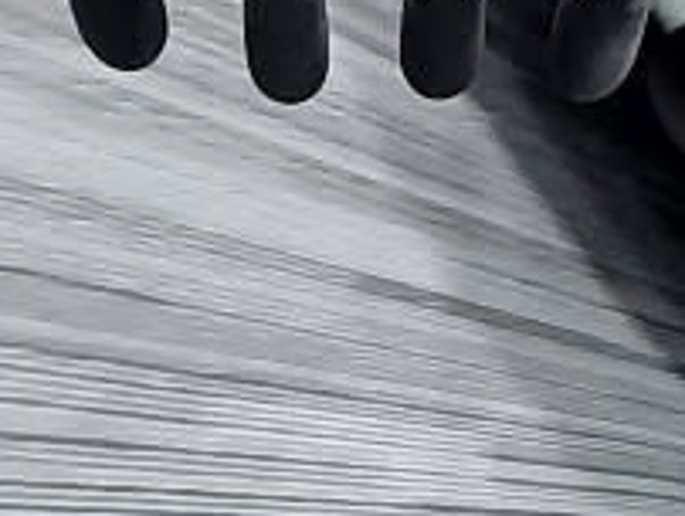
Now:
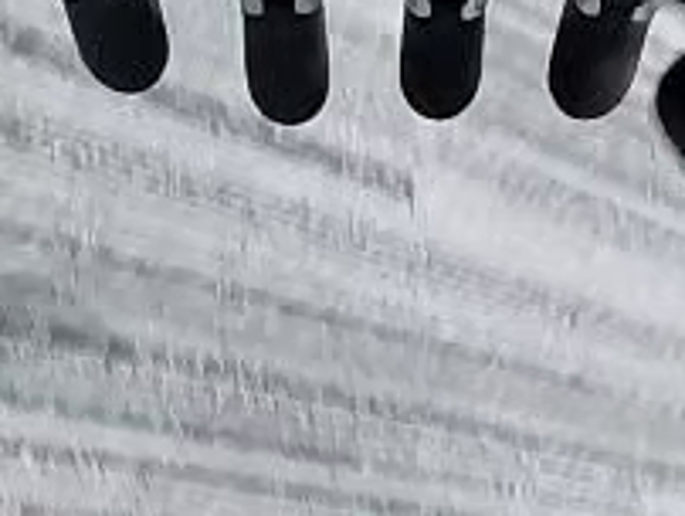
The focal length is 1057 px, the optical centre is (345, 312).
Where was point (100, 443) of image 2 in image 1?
out of view
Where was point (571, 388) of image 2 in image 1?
[129, 301]
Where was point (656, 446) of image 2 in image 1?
[229, 355]
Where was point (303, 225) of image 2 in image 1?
out of view
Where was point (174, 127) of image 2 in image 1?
out of view
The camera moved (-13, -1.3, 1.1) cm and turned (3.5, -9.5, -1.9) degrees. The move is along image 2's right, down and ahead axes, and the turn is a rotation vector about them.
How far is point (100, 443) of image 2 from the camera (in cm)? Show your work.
Match in image 1: out of view, so can't triangulate
Depth ≈ 35.9 cm
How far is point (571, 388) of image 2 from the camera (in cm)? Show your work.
Match in image 1: (129, 301)
Lens distortion: small
Without the rotation = (129, 301) rotated by (-3.5, 9.5, 1.9) degrees = (306, 361)
Disparity in x = 306 − 571 = -265 px
Pixels from centre = 306 − 345 = -39 px
Depth = (focal length × move right − pixels from centre × move ahead) / disparity = (1057 × (-13) − (-39) × 1.1) / (-265) = (-13741 − (-42.9)) / (-265) = -13698.1 / (-265) = 51.7 cm
